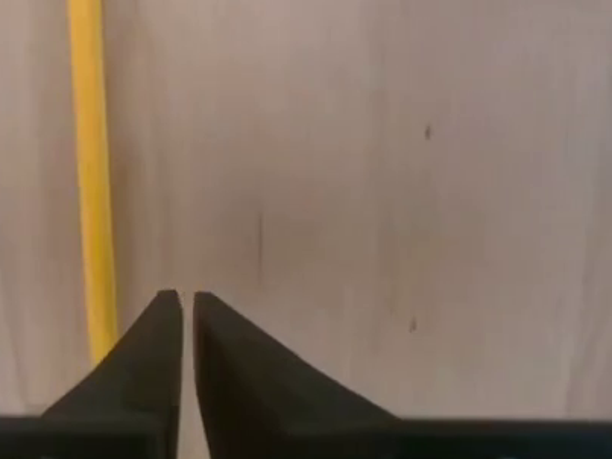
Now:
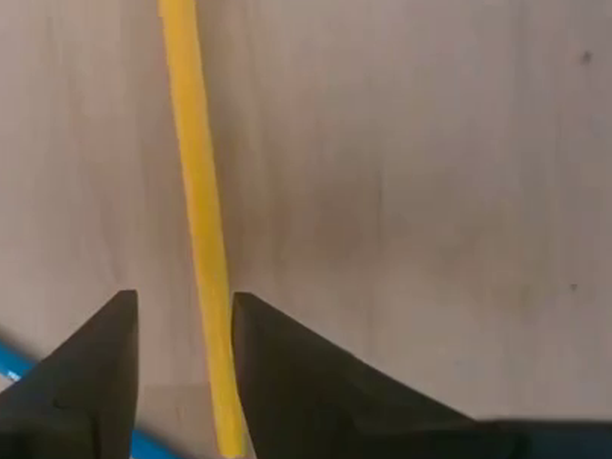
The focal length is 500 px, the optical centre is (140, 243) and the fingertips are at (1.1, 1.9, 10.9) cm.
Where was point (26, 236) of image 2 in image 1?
out of view
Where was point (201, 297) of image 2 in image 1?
[89, 306]
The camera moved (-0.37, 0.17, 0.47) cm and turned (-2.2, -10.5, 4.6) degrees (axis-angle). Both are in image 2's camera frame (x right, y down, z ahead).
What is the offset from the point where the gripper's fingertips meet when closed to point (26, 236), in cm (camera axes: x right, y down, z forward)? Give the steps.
In image 1: out of view, so can't triangulate
Depth by eye ≈ 13.6 cm
Right of the camera = (x - centre x) * depth / focal length = (26 - 140) * 13.6 / 500 = -3.1 cm
Down from the camera = (y - centre y) * depth / focal length = (236 - 243) * 13.6 / 500 = -0.2 cm
From the fingertips = (right, down, depth) - fingertips = (-3.1, -0.2, 13.6) - (1.1, 1.9, 10.9) = (-4.2, -2.1, 2.7) cm
Is that point where the fingertips would close? no
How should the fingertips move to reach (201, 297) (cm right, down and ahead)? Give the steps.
In image 1: (89, 306)
Lens distortion: small
Without the rotation = (89, 306) rotated by (2.2, 10.5, -4.6) degrees = (185, 287)
Parallax in x = 185 - 201 = -16 px
Pixels from centre = 185 - 140 = 45 px
Depth = (focal length * move right - pixels from centre * move ahead) / parallax = (500 * (-0.37) - 45 * 0.47) / (-16) = (-185 - 21.15) / (-16) = -206.15 / (-16) = 12.9 cm
Right of the camera = (x - centre x) * depth / focal length = (201 - 140) * 12.9 / 500 = 1.6 cm
Down from the camera = (y - centre y) * depth / focal length = (297 - 243) * 12.9 / 500 = 1.4 cm
From the fingertips = (right, down, depth) - fingertips = (1.6, 1.4, 12.9) - (1.1, 1.9, 10.9) = (0.5, -0.5, 2.0) cm
Is that point where the fingertips would close? no
